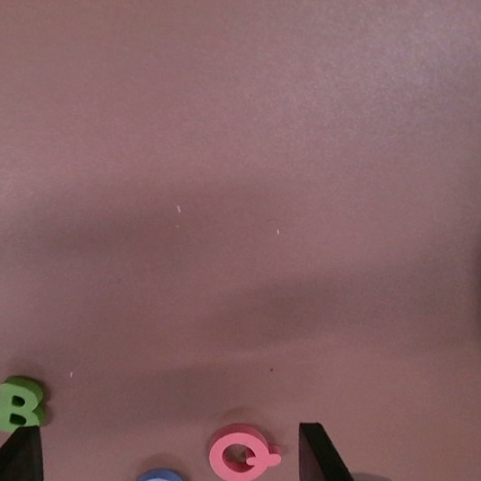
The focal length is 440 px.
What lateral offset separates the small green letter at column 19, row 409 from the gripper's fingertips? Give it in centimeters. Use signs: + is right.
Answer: -8.7
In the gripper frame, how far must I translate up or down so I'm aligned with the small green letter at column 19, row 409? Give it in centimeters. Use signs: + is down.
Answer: 2.4
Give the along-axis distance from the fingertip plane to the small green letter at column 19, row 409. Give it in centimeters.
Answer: 7.5
